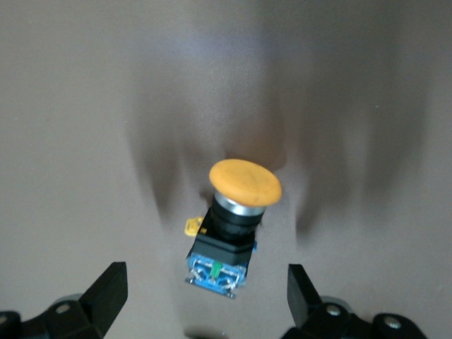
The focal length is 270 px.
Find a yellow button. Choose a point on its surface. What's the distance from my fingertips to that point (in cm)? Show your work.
Where the fingertips would meet: at (209, 270), depth ≈ 16.4 cm
Yellow button: at (244, 181), depth ≈ 13.6 cm
Forward = object depth - fingertip depth = 13.6 - 16.4 = -2.8 cm
Right of the fingertips ≈ 1.9 cm
Down from the fingertips ≈ -5.4 cm
Distance = sqrt(forward^2 + right^2 + down^2) = sqrt((-2.8)^2 + 1.9^2 + (-5.4)^2) = 6.4 cm
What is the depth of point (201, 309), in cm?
21.2
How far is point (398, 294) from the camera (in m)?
0.176
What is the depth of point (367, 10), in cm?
12.5
